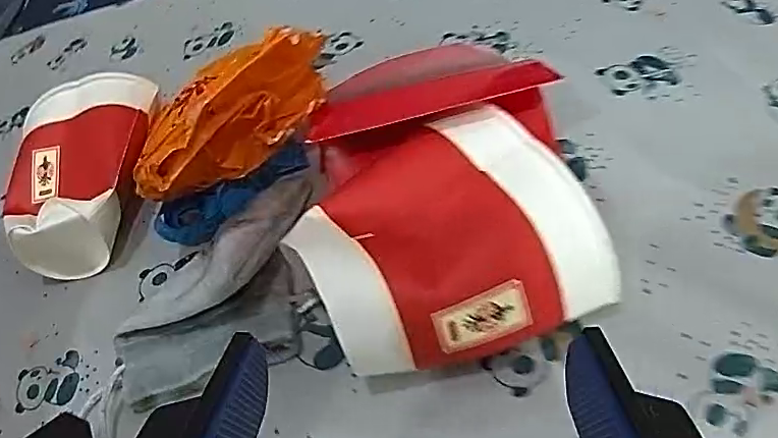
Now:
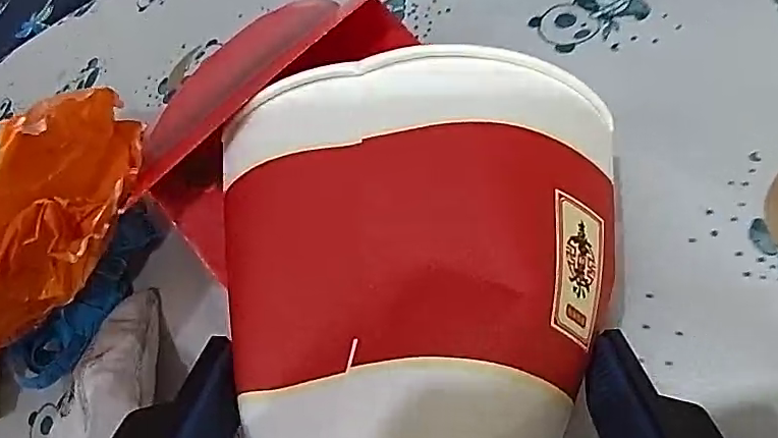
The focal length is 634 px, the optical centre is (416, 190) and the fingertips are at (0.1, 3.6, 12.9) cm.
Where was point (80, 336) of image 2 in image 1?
[221, 213]
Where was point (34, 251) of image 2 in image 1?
[242, 126]
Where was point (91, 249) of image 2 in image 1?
[279, 142]
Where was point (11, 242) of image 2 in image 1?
[236, 112]
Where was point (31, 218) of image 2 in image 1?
[254, 101]
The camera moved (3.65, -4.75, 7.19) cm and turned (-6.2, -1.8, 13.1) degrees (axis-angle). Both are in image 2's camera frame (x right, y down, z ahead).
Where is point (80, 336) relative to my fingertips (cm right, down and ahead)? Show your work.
In image 1: (221, 213)
Lens distortion: too large to triangulate
Estimated depth ≈ 17.0 cm
Right of the camera ≈ -10.2 cm
Down from the camera ≈ 4.5 cm
From the fingertips = (right, down, depth) - fingertips = (-10.2, 4.5, 17.0) - (0.1, 3.6, 12.9) = (-10.3, 0.9, 4.1) cm
Between the fingers? no
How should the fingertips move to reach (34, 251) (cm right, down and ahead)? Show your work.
In image 1: (242, 126)
Lens distortion: too large to triangulate
Estimated depth ≈ 13.4 cm
Right of the camera ≈ -9.4 cm
Down from the camera ≈ 1.5 cm
From the fingertips = (right, down, depth) - fingertips = (-9.4, 1.5, 13.4) - (0.1, 3.6, 12.9) = (-9.5, -2.1, 0.5) cm
Between the fingers? no
